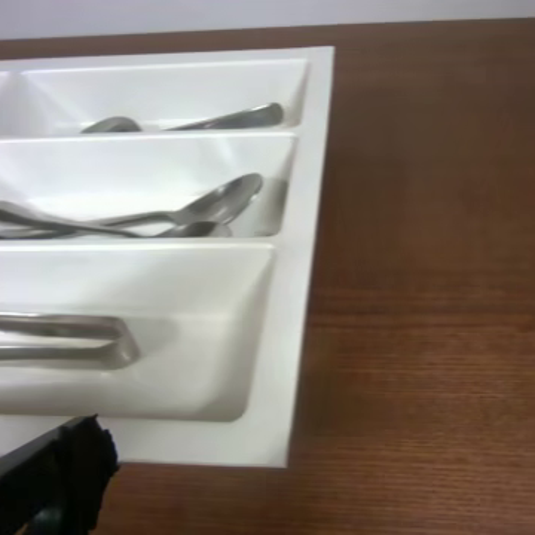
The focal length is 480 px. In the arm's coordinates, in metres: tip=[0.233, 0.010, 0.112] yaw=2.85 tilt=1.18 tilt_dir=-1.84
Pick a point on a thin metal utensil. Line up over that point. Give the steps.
Thin metal utensil: pixel (223, 202)
Going straight down, the gripper lands: below the picture
Error right in the picture ~ -0.077 m
Error up in the picture ~ 0.201 m
Picture right, in the arm's axes = (cos(yaw), sin(yaw)) = (cos(2.85), sin(2.85)) = (-0.958, 0.287)
Picture up, in the arm's axes = (-sin(yaw), cos(yaw)) = (-0.287, -0.958)
Move = error right * picture right + error up * picture up = -0.077 * (-0.958, 0.287) + 0.201 * (-0.287, -0.958) = (0.016, -0.215) m
New position = tip + move = (0.233, 0.010) + (0.016, -0.215) = (0.249, -0.205) m
Length of the move = sqrt(0.016**2 + (-0.215)**2) = 0.216 m
Lined up before moving (within 0.02 m)? 0.216 >= 0.02, so no
